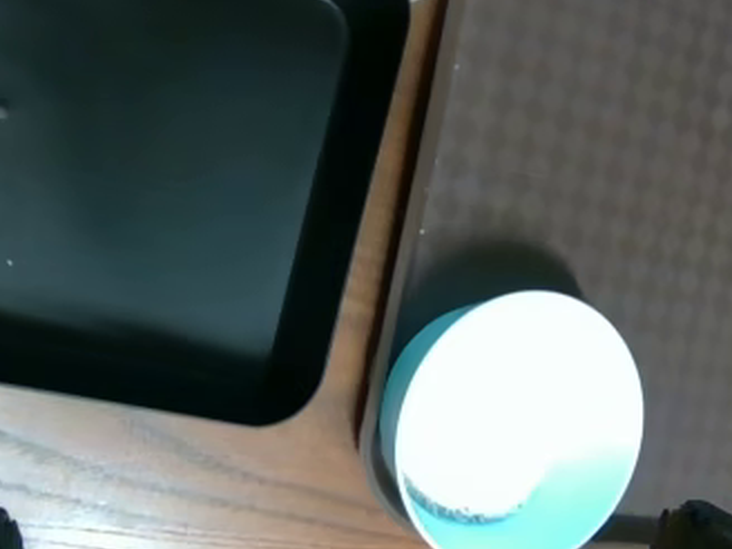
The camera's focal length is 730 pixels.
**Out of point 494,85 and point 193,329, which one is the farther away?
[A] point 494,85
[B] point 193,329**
A

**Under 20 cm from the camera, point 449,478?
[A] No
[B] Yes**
A

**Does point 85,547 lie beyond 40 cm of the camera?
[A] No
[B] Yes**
A

